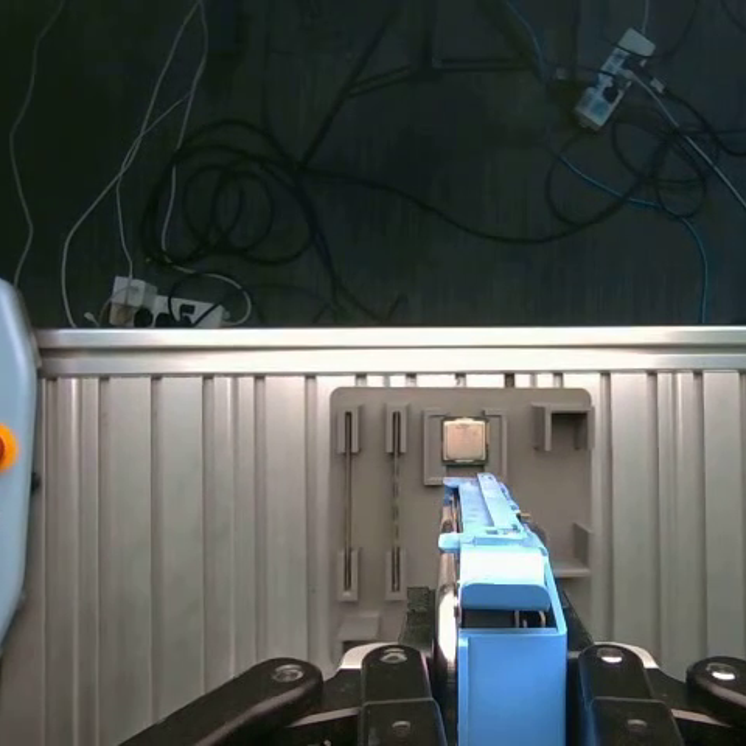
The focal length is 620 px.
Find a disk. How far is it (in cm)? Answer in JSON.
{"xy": [496, 538], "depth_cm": 13.6}
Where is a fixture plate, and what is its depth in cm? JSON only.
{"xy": [558, 482], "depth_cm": 48.9}
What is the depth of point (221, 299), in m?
1.265
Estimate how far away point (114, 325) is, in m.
1.211
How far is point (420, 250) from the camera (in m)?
1.293
